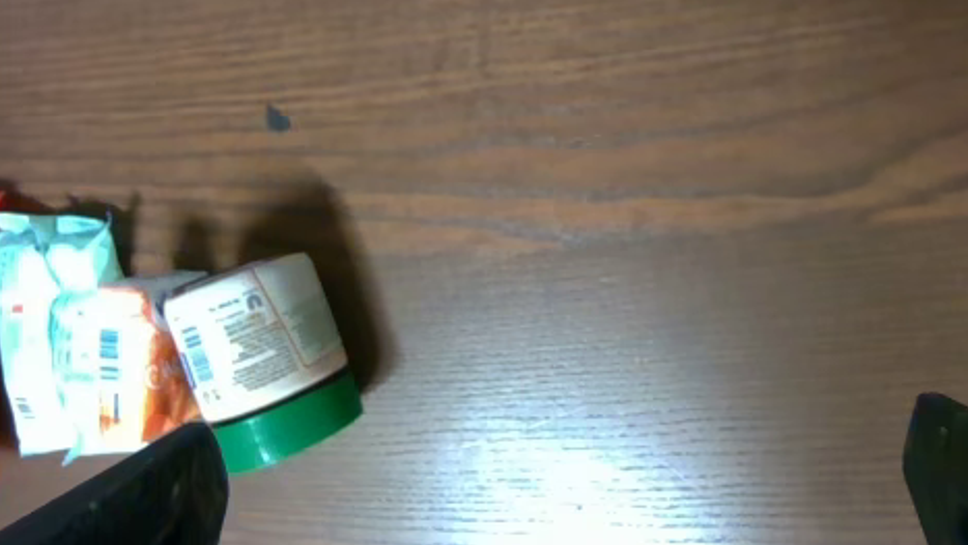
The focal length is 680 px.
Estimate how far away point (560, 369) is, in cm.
32.5
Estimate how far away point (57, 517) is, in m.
0.068
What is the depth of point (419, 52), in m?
0.328
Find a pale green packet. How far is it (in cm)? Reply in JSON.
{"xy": [52, 251], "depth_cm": 34.1}
